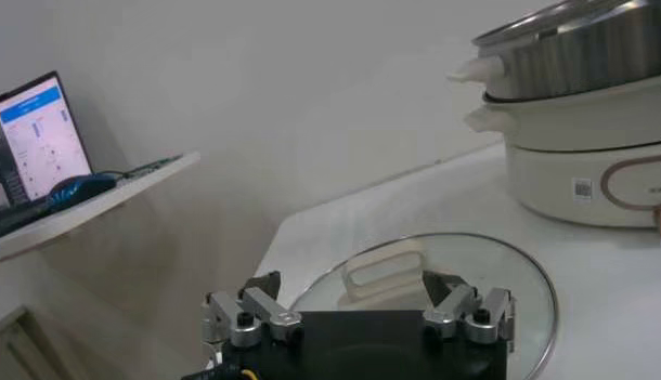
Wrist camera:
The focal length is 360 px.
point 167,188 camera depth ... 83.8 cm
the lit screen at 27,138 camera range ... 76.2 cm
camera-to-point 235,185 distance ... 81.6 cm
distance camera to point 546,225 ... 40.0 cm
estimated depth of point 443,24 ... 67.0 cm
